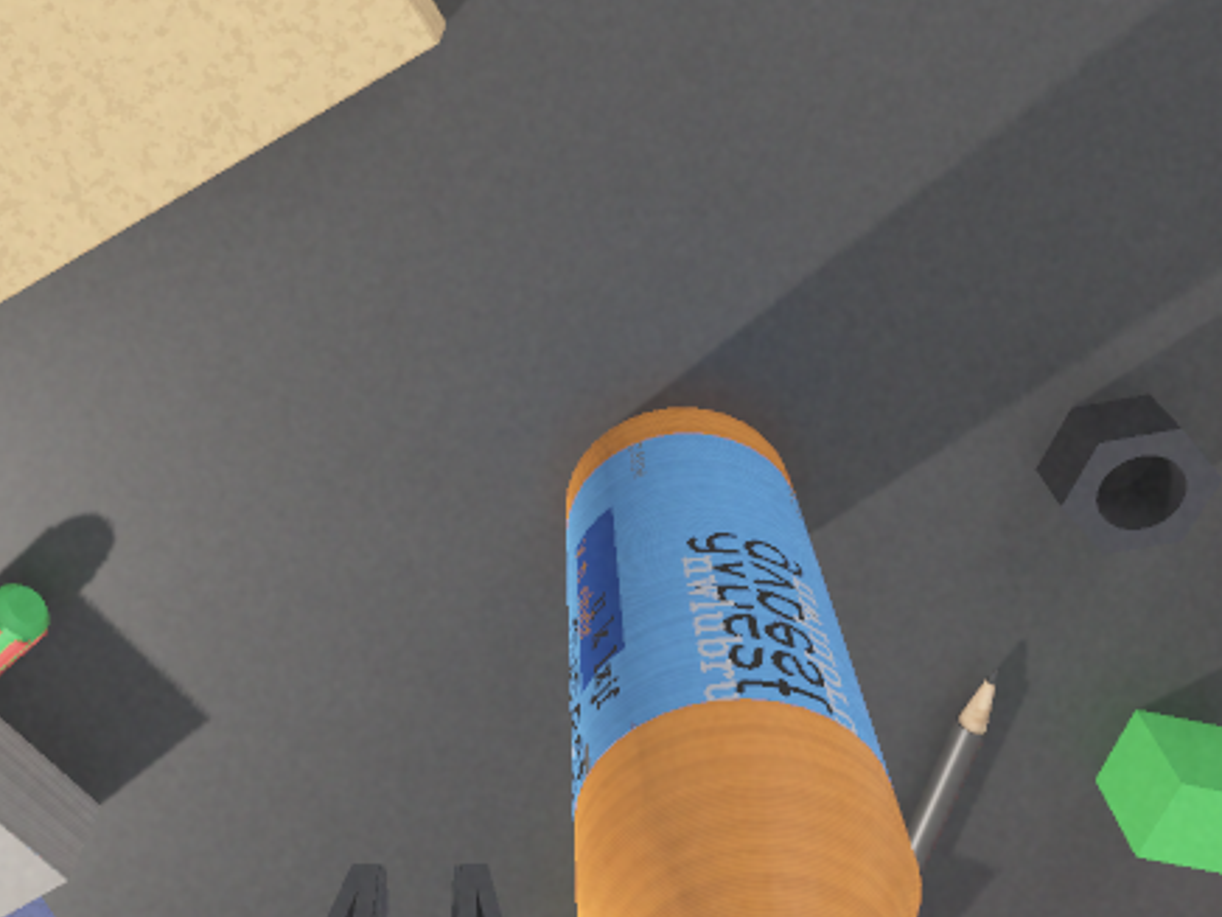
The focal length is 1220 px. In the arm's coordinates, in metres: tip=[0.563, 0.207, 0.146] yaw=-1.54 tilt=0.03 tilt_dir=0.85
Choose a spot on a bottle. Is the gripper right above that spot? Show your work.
Bottle: at (724, 764)
Where the gripper would land: (501, 162)
Error right in the picture ≈ 0.047 m
Error up in the picture ≈ -0.076 m
Picture right, in the arm's axes = (cos(yaw), sin(yaw)) = (cos(-1.54), sin(-1.54)) = (0.031, -1.000)
Picture up, in the arm's axes = (-sin(yaw), cos(yaw)) = (1.000, 0.031)
Move = error right × picture right + error up × picture up = 0.047 × (0.031, -1.000) + (-0.076) × (1.000, 0.031) = (-0.075, -0.049) m
Target = tip + move = (0.563, 0.207) + (-0.075, -0.049) = (0.488, 0.158) m
Distance to move = √((-0.075)² + (-0.049)²) = 0.090 m
Lined up (within 0.02 m)? 0.090 ≥ 0.02, so no
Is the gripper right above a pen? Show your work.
Pen: at (951, 772)
Where the gripper would land: (501, 162)
Error right in the picture ≈ 0.149 m
Error up in the picture ≈ -0.208 m
Picture right, in the arm's axes = (cos(yaw), sin(yaw)) = (cos(-1.54), sin(-1.54)) = (0.031, -1.000)
Picture up, in the arm's axes = (-sin(yaw), cos(yaw)) = (1.000, 0.031)
Move = error right × picture right + error up × picture up = 0.149 × (0.031, -1.000) + (-0.208) × (1.000, 0.031) = (-0.203, -0.155) m
Target = tip + move = (0.563, 0.207) + (-0.203, -0.155) = (0.360, 0.052) m
Distance to move = √((-0.203)² + (-0.155)²) = 0.255 m
Lined up (within 0.02 m)? 0.255 ≥ 0.02, so no
